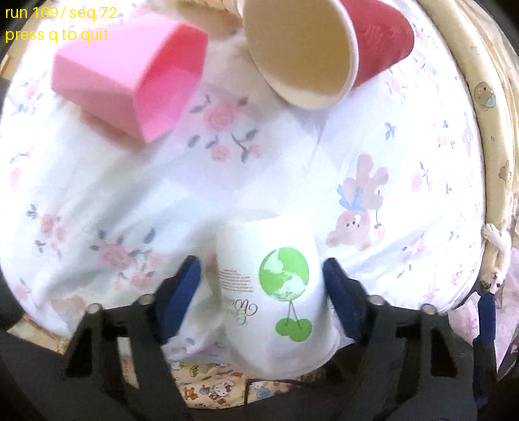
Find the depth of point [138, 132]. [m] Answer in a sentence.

Point [138, 132] sits about 0.08 m away.

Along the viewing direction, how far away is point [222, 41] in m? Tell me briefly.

Depth: 0.10 m.

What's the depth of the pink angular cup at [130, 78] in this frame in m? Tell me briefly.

About 0.05 m.

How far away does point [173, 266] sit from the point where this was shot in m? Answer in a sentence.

Point [173, 266] sits about 0.12 m away.

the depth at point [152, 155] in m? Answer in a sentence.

It's roughly 0.11 m from the lens.

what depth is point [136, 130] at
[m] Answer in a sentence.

It's 0.08 m away.

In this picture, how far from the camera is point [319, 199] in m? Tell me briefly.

Close to 0.14 m.

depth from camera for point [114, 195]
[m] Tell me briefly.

0.11 m from the camera.

